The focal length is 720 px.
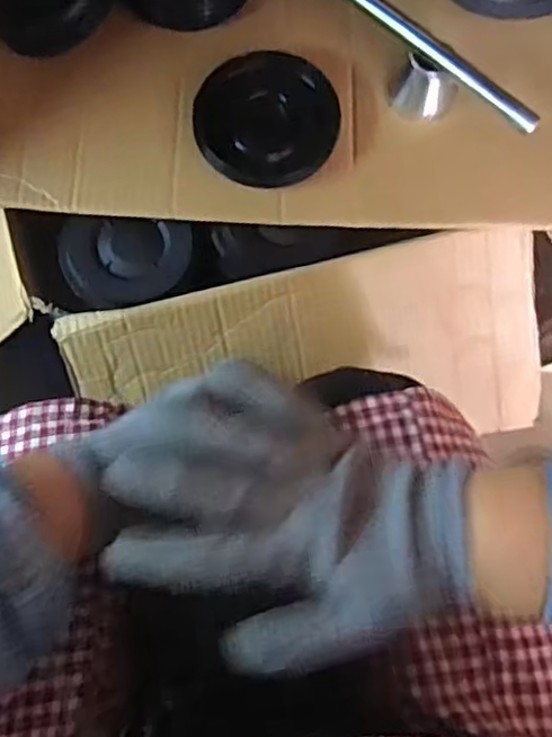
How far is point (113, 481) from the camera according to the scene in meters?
0.31

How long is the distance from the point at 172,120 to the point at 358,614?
0.44 m

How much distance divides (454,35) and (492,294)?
9.68 inches

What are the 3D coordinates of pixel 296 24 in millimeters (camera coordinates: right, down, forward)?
(19, -320, 637)

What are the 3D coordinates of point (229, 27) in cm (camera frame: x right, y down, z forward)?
(-4.3, -31.6, 63.1)

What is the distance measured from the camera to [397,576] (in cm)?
33.1

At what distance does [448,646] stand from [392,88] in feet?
1.47

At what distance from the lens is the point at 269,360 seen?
62.6 centimetres

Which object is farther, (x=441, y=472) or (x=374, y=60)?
(x=374, y=60)

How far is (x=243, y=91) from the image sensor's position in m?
0.58

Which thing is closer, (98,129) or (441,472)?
(441,472)

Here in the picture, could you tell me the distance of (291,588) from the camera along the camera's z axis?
0.33m

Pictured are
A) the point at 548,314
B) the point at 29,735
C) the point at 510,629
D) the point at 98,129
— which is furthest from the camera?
the point at 548,314

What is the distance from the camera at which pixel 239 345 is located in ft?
2.02

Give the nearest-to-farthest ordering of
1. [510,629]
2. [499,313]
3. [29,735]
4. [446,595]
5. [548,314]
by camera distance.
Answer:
[446,595] < [29,735] < [510,629] < [499,313] < [548,314]

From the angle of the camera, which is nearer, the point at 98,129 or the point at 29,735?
the point at 29,735

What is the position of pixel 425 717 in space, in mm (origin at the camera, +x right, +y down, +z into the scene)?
(74, 175, 399)

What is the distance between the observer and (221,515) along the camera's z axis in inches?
12.54

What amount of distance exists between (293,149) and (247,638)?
417 mm

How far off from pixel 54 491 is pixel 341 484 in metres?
0.13

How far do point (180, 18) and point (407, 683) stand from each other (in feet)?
1.80

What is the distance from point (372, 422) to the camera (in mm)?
456

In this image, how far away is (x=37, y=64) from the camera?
592 mm
